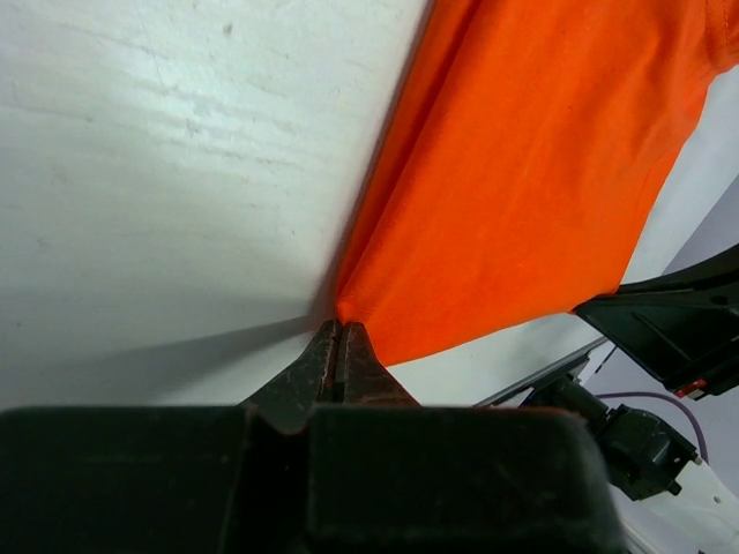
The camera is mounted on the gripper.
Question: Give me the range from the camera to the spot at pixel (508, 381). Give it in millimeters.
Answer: 409 mm

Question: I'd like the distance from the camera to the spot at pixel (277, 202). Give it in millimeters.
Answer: 114 mm

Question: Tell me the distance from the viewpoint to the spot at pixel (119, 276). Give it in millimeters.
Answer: 97 mm

